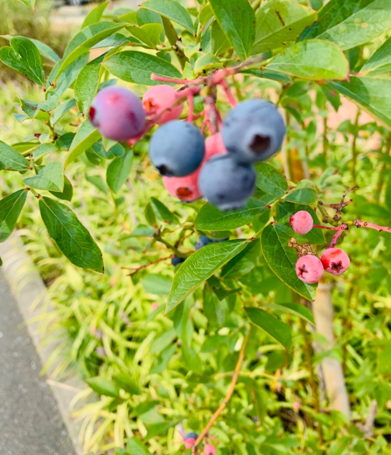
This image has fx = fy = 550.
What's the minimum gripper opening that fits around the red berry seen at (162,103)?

About 10 millimetres, judging by the image.

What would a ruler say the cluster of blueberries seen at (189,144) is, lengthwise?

It's 43 millimetres long.

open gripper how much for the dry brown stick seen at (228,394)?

Just about 3 millimetres.

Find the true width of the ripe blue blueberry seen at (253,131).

15 millimetres or so.

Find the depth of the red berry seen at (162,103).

137 millimetres, roughly.

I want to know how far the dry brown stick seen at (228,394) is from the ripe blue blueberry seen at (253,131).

Around 204 millimetres.

